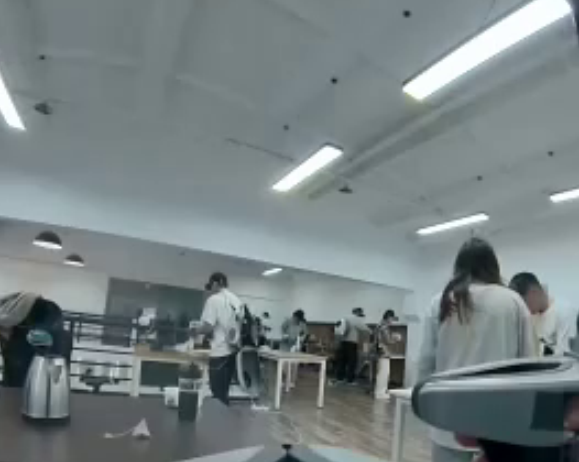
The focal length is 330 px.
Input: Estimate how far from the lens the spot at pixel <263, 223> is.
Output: About 5250 millimeters.
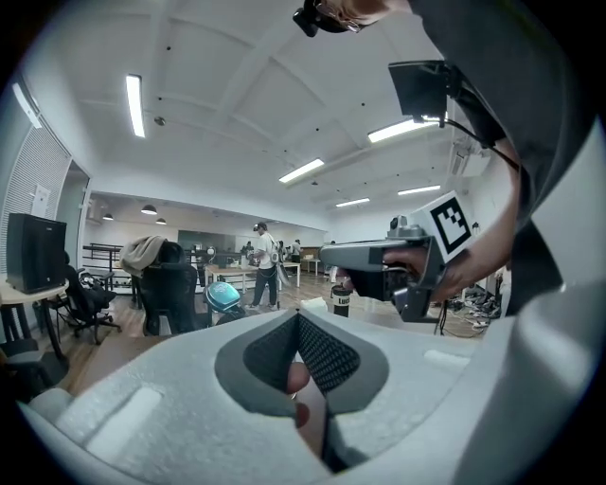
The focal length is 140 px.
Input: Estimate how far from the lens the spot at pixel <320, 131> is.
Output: About 2608 millimeters.
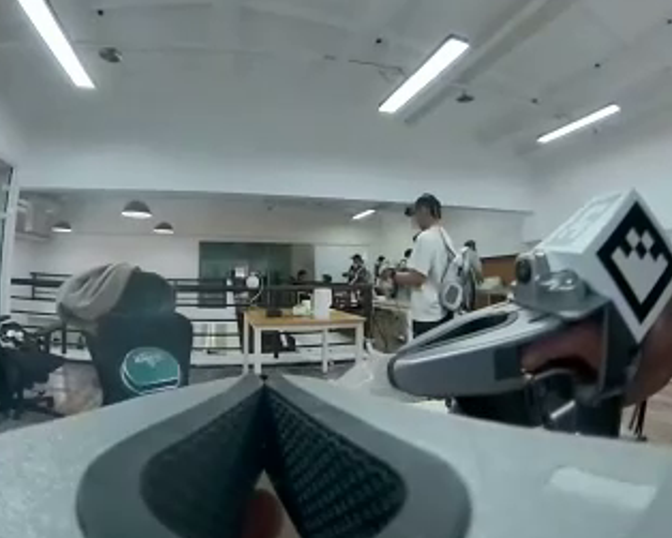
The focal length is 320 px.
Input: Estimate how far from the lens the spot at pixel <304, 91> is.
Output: About 3909 millimeters.
